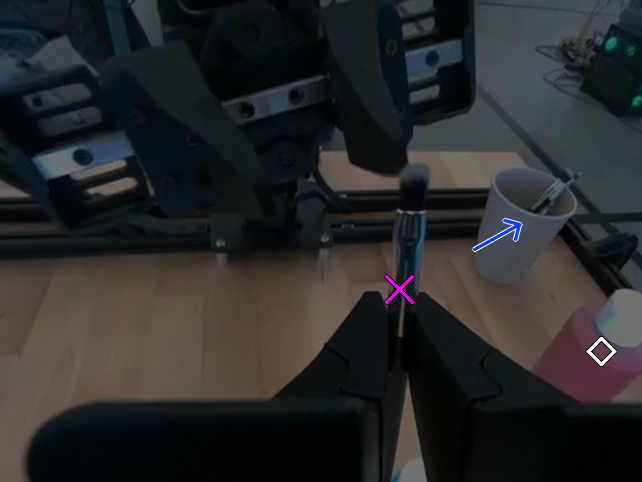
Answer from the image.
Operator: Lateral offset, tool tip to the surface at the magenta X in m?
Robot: 0.002m left
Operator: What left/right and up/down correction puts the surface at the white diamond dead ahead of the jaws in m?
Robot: 0.133m right / 0.097m down
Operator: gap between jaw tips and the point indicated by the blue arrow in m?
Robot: 0.339m
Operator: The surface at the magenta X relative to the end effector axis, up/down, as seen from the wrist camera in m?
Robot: 0.013m up
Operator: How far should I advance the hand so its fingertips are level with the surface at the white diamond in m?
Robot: 0.121m
